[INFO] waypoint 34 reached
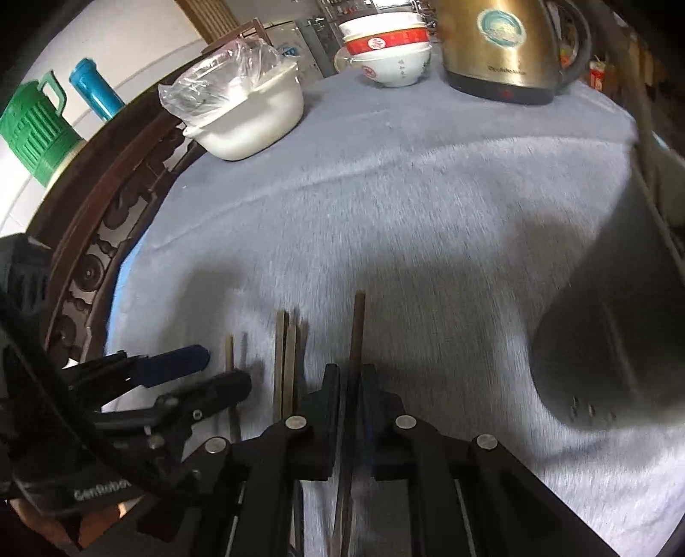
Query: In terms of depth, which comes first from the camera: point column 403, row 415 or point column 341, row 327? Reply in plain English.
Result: Pretty sure it's point column 403, row 415.
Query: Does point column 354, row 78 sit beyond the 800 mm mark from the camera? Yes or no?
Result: no
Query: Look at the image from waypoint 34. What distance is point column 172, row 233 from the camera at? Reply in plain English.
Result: Looks like 280 mm.
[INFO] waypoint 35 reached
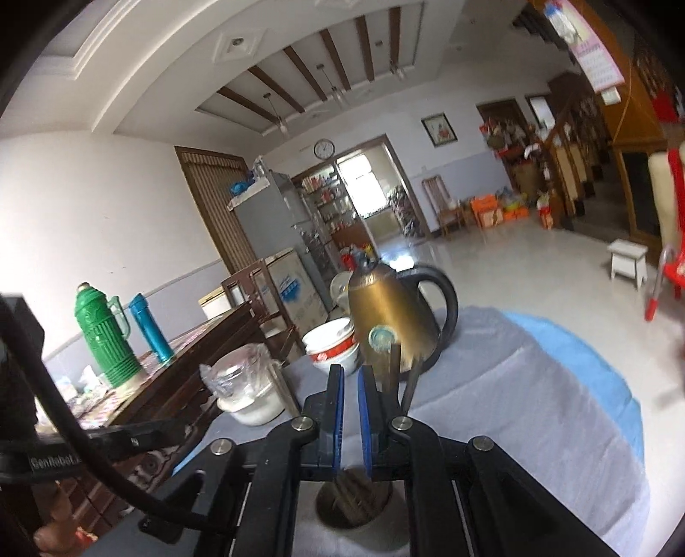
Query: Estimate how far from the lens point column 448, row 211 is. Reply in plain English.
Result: That's 3951 mm.
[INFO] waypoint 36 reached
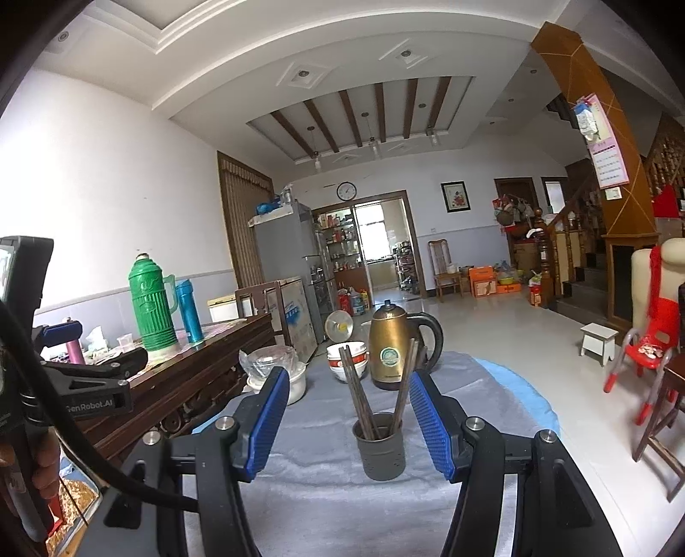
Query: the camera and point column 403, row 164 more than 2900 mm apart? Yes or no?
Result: yes
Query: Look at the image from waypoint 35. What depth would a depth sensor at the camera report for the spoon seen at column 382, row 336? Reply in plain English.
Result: Close to 460 mm.
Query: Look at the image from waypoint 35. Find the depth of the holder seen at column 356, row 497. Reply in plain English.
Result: Looks like 212 mm.
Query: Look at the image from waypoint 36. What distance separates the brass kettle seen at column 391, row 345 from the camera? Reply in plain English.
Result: 677 mm or so.
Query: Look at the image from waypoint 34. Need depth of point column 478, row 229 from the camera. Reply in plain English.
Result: 143 mm.
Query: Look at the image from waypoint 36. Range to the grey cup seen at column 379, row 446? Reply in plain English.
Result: Approximately 360 mm.
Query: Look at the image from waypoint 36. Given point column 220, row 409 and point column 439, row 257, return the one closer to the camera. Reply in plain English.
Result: Point column 220, row 409, it seems.
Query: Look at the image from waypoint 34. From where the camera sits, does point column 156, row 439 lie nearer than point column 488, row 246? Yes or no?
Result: yes
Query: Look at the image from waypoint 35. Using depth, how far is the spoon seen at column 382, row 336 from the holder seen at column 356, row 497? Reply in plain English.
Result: ~288 mm
